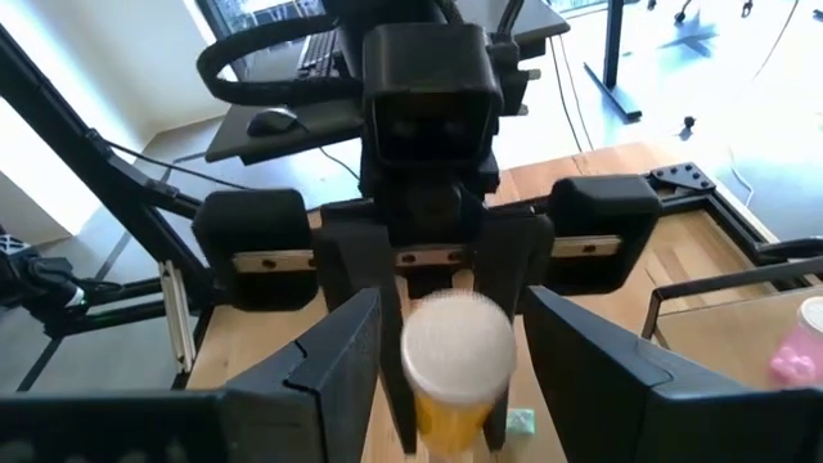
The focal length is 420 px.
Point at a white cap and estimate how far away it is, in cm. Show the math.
Location: (458, 347)
Edges: (401, 347), (515, 347)
Span in pixels = 515 - 401 = 114 px
True span: about 2.5 cm
Distance = focal length * true span / span in pixels = 420 * 2.5 / 114 = 9.2 cm
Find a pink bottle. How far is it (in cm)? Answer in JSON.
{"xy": [795, 364], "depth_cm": 25.3}
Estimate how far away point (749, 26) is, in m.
2.637
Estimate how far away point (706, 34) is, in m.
2.680
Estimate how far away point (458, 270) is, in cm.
17.2
